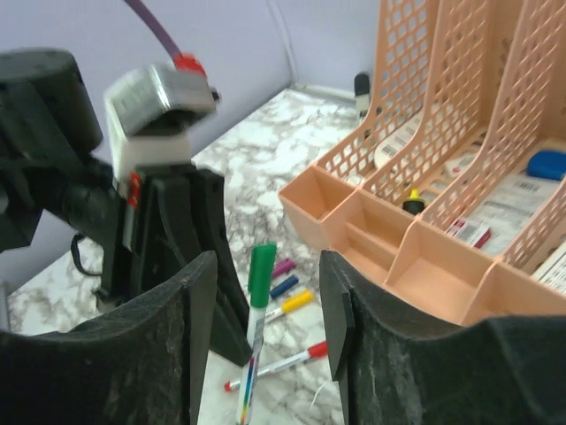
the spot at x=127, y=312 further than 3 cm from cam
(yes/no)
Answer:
Yes
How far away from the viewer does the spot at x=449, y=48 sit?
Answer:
About 39.0 cm from the camera.
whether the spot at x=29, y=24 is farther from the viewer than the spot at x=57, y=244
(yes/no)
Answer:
No
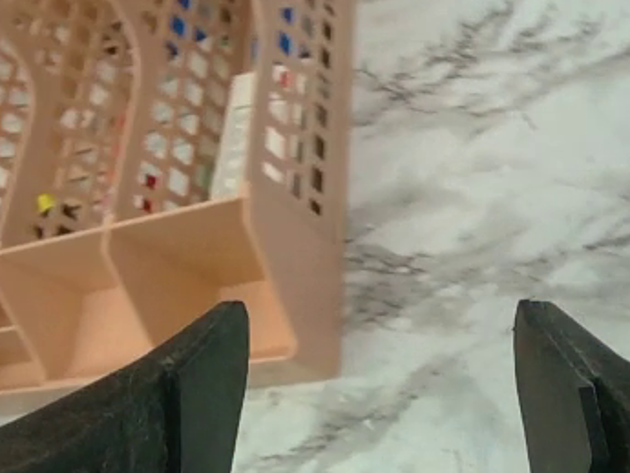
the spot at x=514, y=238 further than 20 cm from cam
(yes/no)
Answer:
Yes
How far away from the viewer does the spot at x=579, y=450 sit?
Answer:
About 9.1 cm from the camera.
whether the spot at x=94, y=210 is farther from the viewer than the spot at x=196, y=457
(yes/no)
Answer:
Yes
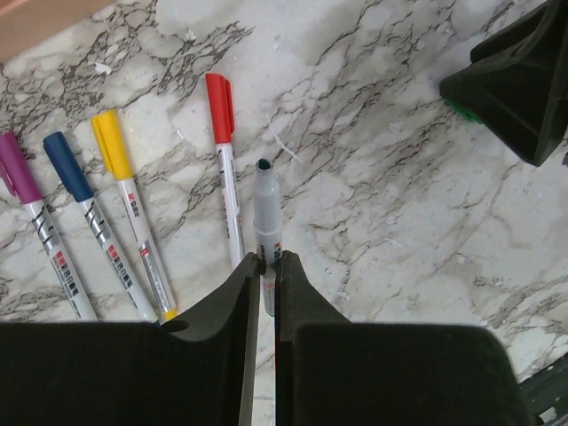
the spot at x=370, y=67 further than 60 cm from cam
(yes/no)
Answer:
No
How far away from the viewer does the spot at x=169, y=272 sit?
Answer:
About 24.0 cm from the camera.
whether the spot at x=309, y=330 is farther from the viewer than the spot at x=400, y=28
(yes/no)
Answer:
No
